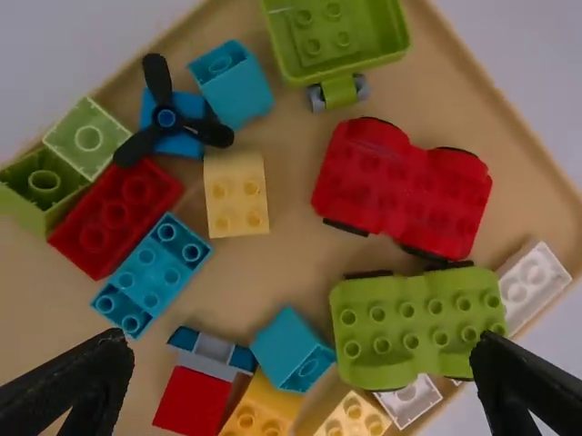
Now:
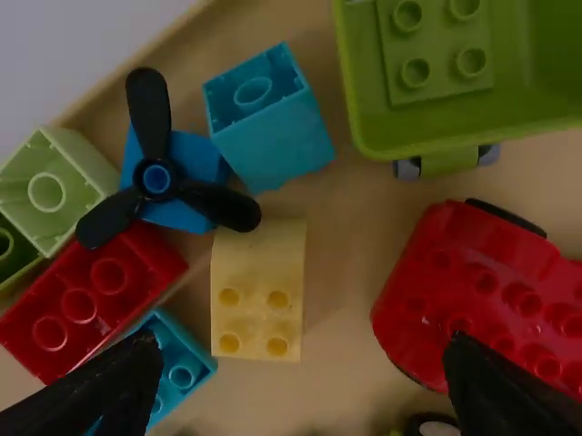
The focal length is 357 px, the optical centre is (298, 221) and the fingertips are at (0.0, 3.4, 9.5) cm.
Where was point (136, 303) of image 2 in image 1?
[156, 209]
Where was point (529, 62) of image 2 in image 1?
[374, 37]
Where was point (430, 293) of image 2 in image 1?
[345, 173]
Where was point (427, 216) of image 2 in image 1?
[335, 130]
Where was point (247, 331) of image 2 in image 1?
[233, 214]
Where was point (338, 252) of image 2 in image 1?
[284, 168]
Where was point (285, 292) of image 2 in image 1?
[254, 183]
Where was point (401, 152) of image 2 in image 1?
[310, 77]
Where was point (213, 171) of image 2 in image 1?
[200, 112]
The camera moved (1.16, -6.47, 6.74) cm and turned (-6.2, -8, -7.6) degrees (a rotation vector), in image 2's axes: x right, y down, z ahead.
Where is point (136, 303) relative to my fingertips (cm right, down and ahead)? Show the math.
Match in image 1: (156, 209)
Lens distortion: small
Corrected for the turn = (156, 209) rotated by (6.2, 8, 7.6) degrees = (215, 157)
Parallax in y = 157 - 303 = -146 px
Pixels from centre = 157 - 221 = -64 px
Depth = (focal length · move down - pixels from centre · move ahead) / parallax = (357 · (-6.47) - (-64) · 6.74) / (-146) = (-2309.79 - (-431.36)) / (-146) = -1878.43 / (-146) = 12.9 cm
Right of the camera = (x - centre x) · depth / focal length = (136 - 298) · 12.9 / 357 = -5.9 cm
Down from the camera = (y - centre y) · depth / focal length = (303 - 221) · 12.9 / 357 = 3.0 cm
From the fingertips = (right, down, depth) - fingertips = (-5.9, 3.0, 12.9) - (0.0, 3.4, 9.5) = (-5.9, -0.4, 3.4) cm
Between the fingers? no
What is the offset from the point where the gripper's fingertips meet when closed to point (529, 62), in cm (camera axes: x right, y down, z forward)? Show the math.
Match in image 1: (374, 37)
Lens distortion: small
Corrected for the turn = (374, 37) rotated by (6.2, 8, 7.6) degrees = (465, -9)
Parallax in y = -9 - 62 = -71 px
Pixels from centre = -9 - 221 = -230 px
Depth = (focal length · move down - pixels from centre · move ahead) / parallax = (357 · (-6.47) - (-230) · 6.74) / (-71) = (-2309.79 - (-1550.2)) / (-71) = -759.59 / (-71) = 10.7 cm
Right of the camera ≈ 7.0 cm
Down from the camera ≈ -4.9 cm
From the fingertips = (right, down, depth) - fingertips = (7.0, -4.9, 10.7) - (0.0, 3.4, 9.5) = (7.0, -8.3, 1.2) cm
Between the fingers? no
